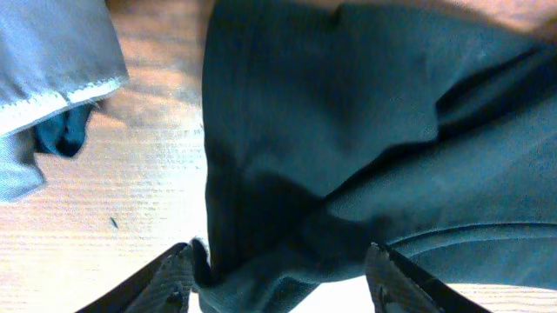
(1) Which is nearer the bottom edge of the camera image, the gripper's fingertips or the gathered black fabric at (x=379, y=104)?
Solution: The gripper's fingertips
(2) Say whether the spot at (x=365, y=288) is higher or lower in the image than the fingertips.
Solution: Lower
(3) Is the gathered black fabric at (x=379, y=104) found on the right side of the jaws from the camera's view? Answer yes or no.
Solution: Yes
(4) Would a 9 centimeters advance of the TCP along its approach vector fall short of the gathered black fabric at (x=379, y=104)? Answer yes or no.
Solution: No
